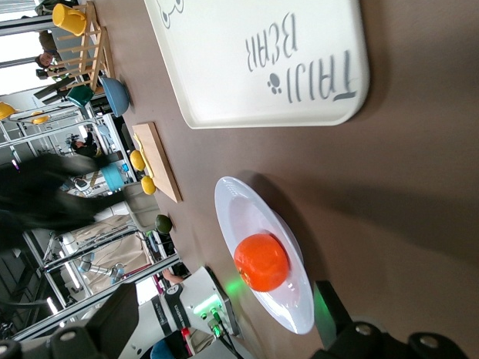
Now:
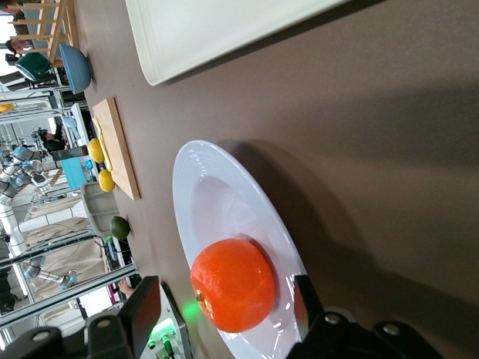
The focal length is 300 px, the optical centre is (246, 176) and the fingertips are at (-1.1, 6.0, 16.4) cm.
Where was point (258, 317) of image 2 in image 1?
[278, 282]
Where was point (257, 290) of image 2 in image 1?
[276, 265]
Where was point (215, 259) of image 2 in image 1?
[248, 247]
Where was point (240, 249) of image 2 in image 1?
[263, 240]
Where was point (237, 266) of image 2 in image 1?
[263, 250]
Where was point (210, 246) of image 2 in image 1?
[244, 240]
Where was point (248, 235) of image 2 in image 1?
[269, 230]
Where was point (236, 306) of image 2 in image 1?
[264, 275]
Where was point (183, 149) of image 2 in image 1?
[221, 181]
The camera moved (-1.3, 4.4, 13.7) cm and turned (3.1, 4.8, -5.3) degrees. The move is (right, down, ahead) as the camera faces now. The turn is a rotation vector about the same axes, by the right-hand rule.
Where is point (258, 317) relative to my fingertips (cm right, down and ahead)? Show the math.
Same point in image 1: (278, 282)
Lens distortion: small, but there's too little parallax to triangulate reliably
Estimated depth ≈ 22.9 cm
Right of the camera = (x − centre x) × depth / focal length = (258 − 246) × 22.9 / 300 = 0.9 cm
Down from the camera = (y − centre y) × depth / focal length = (317 − 176) × 22.9 / 300 = 10.8 cm
From the fingertips = (right, down, depth) − fingertips = (0.9, 10.8, 22.9) − (-1.1, 6.0, 16.4) = (2.0, 4.8, 6.5) cm
Is that point where the fingertips would close? no
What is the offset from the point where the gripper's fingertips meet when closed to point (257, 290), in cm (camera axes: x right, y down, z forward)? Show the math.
Same point in image 1: (276, 265)
Lens distortion: small
With the camera's turn undone = (276, 265) rotated by (-3.1, -4.8, 5.3) degrees = (242, 284)
Shift in x = 242 − 257 = -15 px
Pixels from centre = 242 − 246 = -4 px
Depth = (focal length × move right − pixels from centre × move ahead) / shift = (300 × (-1.3) − (-4) × 13.7) / (-15) = (-390 − (-54.8)) / (-15) = -335.2 / (-15) = 22.3 cm
Right of the camera = (x − centre x) × depth / focal length = (257 − 246) × 22.3 / 300 = 0.8 cm
Down from the camera = (y − centre y) × depth / focal length = (290 − 176) × 22.3 / 300 = 8.5 cm
From the fingertips = (right, down, depth) − fingertips = (0.8, 8.5, 22.3) − (-1.1, 6.0, 16.4) = (1.9, 2.5, 5.9) cm
Is that point where the fingertips would close? no
